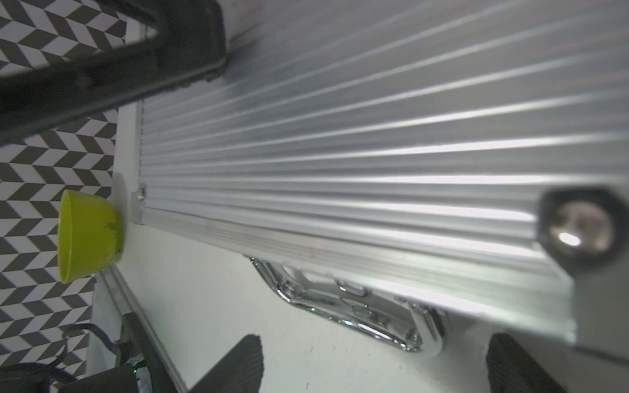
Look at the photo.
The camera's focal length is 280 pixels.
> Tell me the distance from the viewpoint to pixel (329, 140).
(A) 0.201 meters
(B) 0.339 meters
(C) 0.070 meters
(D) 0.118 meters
C
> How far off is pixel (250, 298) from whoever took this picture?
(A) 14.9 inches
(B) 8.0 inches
B
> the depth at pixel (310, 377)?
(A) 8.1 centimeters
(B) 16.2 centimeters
B
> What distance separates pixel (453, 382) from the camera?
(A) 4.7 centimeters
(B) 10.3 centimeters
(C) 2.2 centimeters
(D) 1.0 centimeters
B
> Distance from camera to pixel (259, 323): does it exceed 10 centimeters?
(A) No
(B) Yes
B
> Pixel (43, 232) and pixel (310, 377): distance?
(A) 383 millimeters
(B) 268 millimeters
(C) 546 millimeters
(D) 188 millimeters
C
